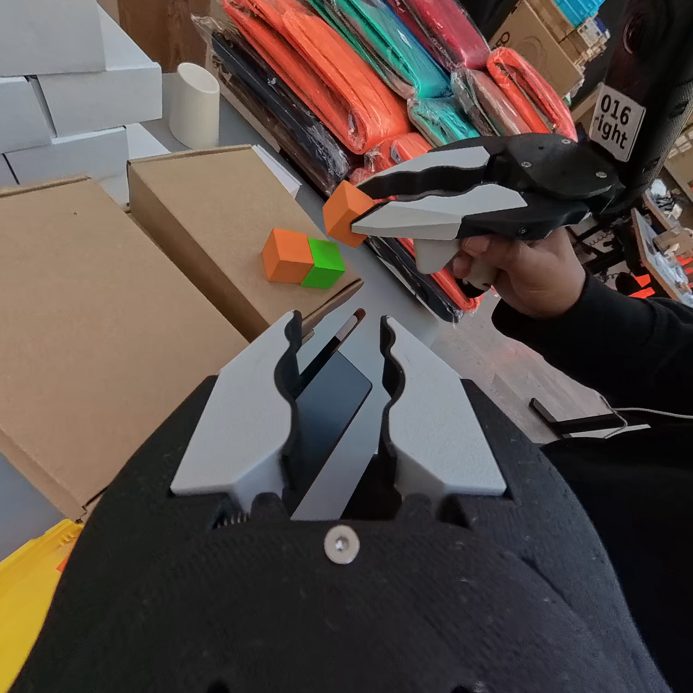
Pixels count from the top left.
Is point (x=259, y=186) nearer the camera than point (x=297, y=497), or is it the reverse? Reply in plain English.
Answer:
Comparing how far point (x=259, y=186) and point (x=297, y=497) are from the camera, the nearer is point (x=259, y=186).
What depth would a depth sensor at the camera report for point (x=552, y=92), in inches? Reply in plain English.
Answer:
In this image, the depth of point (x=552, y=92) is roughly 29.7 inches.
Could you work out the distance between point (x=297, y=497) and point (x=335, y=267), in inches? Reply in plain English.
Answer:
Point (x=297, y=497) and point (x=335, y=267) sit about 13.0 inches from each other.
